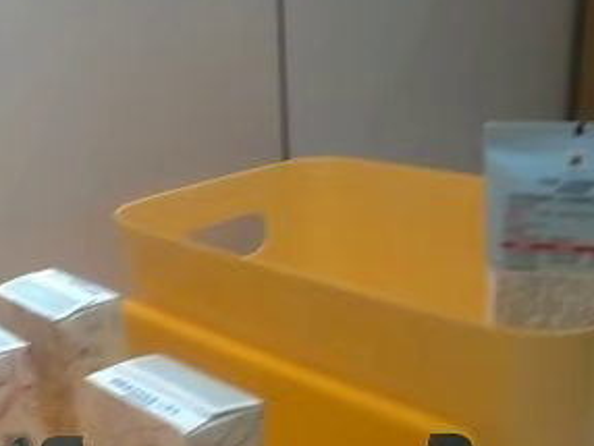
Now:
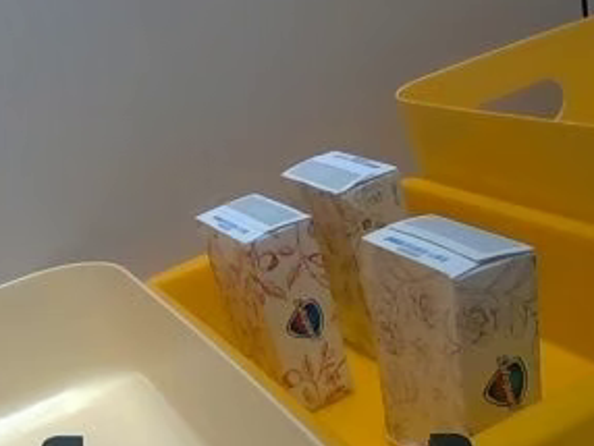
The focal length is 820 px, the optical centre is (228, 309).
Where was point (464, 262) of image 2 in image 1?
[196, 416]
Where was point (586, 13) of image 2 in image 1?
[288, 149]
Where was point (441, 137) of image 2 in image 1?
[160, 265]
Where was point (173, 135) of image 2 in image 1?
out of view
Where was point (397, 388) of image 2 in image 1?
out of view
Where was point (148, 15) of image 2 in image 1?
out of view
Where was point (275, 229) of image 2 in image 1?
out of view
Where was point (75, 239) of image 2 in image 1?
out of view
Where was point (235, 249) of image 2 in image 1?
out of view
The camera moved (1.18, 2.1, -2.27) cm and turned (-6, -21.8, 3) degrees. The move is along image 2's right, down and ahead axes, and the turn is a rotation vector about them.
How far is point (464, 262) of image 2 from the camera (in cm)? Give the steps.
In image 1: (196, 416)
Lens distortion: small
Corrected for the turn = (196, 416) rotated by (6, 21.8, -3) degrees = (522, 325)
Shift in y = 325 - 262 = 63 px
Pixels from centre = 325 - 309 = 16 px
Depth = (focal length * move down - pixels from centre * move ahead) / shift = (820 * 2.1 - 16 * (-2.27)) / 63 = (1722 - (-36.32)) / 63 = 1758.32 / 63 = 27.9 cm
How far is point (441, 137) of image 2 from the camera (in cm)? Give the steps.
In image 1: (160, 265)
Lens distortion: small
Corrected for the turn = (160, 265) rotated by (6, 21.8, -3) degrees = (476, 169)
Shift in x = 476 - 441 = 35 px
Pixels from centre = 476 - 228 = 248 px
Depth = (focal length * move right - pixels from centre * move ahead) / shift = (820 * 1.18 - 248 * (-2.27)) / 35 = (967.6 - (-562.96)) / 35 = 1530.56 / 35 = 43.7 cm
